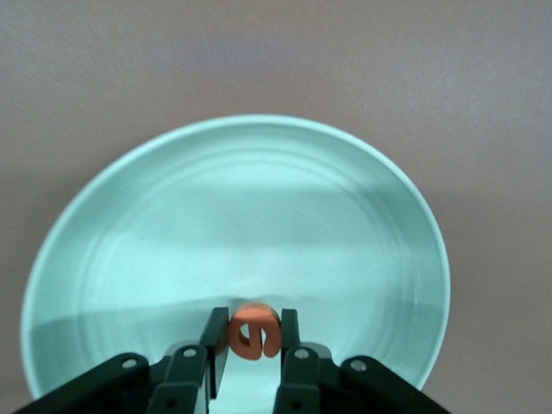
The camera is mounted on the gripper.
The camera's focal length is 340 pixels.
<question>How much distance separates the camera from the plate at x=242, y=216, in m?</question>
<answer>0.164 m</answer>
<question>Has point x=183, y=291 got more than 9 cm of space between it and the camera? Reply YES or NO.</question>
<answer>YES</answer>
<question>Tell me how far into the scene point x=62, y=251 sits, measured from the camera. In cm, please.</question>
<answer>13.5 cm</answer>
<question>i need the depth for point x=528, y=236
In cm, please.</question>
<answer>20.9 cm</answer>
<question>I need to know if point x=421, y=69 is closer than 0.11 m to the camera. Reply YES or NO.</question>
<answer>NO</answer>
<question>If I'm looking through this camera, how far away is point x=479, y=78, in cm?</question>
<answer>18.1 cm</answer>
